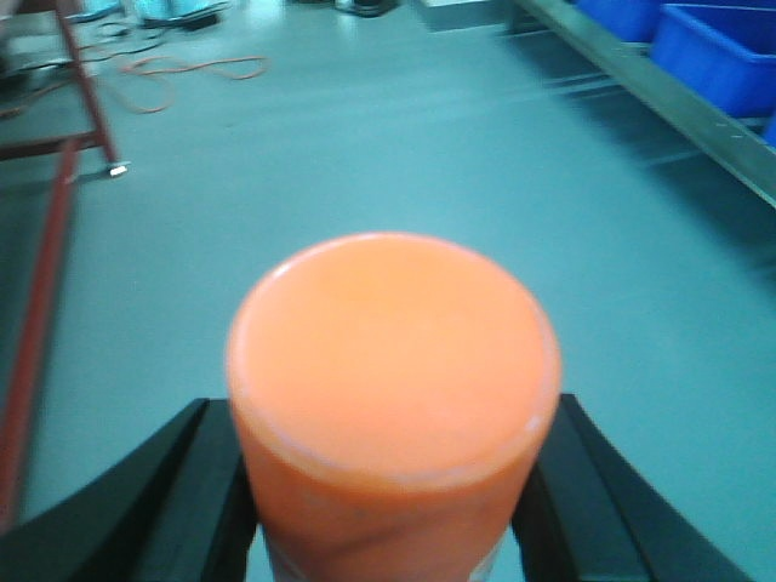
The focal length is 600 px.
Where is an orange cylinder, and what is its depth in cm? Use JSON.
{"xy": [395, 352], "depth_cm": 9.7}
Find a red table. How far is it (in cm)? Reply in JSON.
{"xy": [86, 86], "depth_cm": 176.9}
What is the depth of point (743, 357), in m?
1.403
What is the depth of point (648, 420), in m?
1.289
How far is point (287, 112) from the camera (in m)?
2.215
